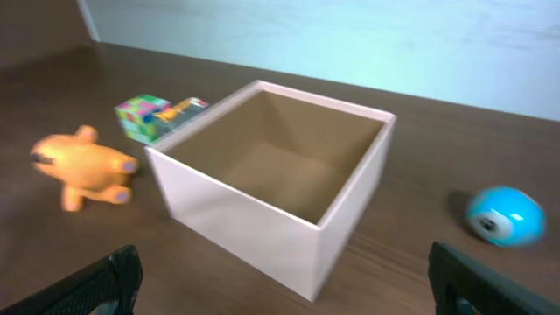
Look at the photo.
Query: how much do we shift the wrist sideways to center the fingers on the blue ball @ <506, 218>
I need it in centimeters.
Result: right by 21.6 cm
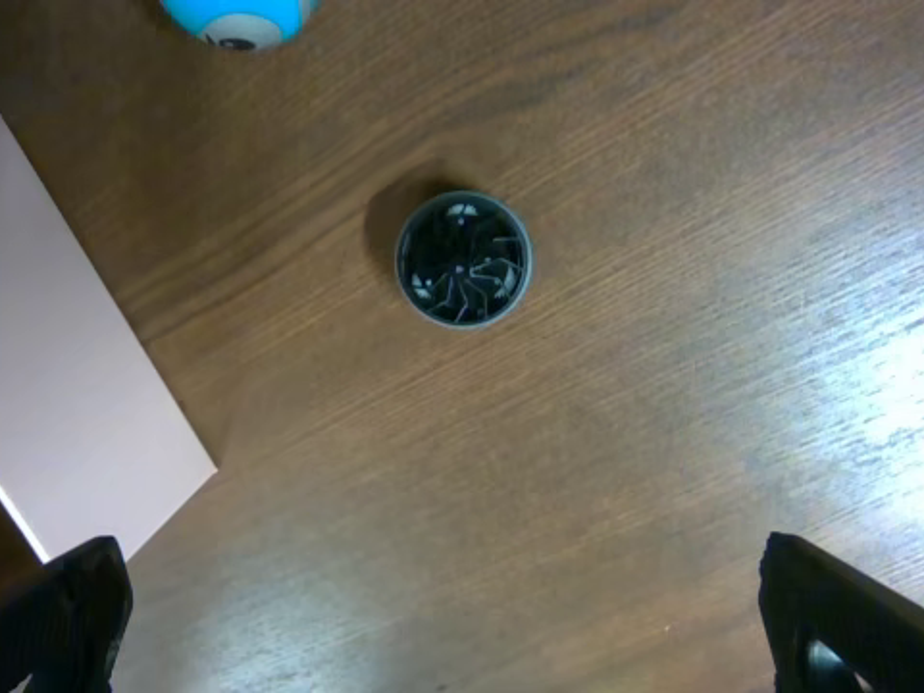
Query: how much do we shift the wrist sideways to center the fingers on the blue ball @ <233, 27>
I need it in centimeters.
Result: left by 6.5 cm
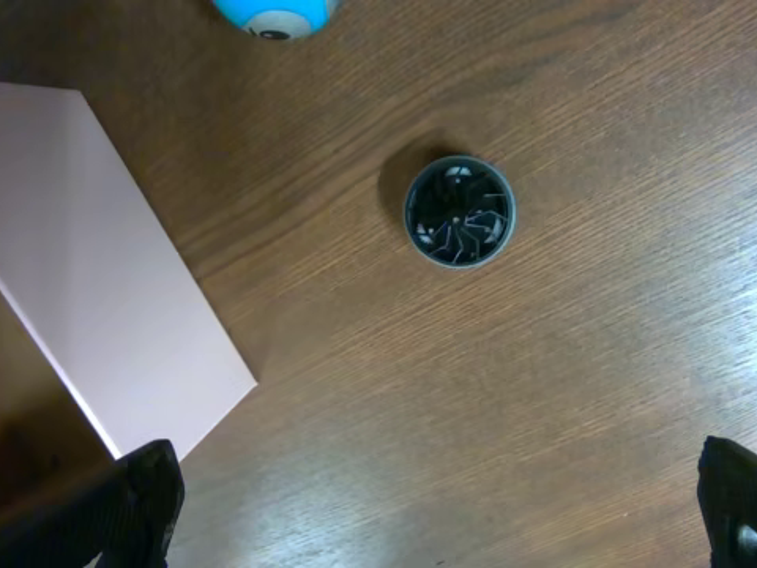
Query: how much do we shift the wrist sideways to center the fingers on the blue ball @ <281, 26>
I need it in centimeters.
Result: left by 6.0 cm
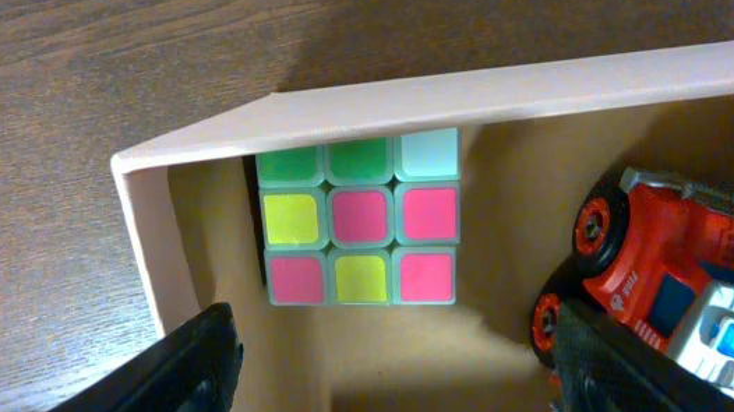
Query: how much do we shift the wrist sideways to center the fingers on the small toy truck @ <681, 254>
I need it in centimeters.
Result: right by 8.8 cm
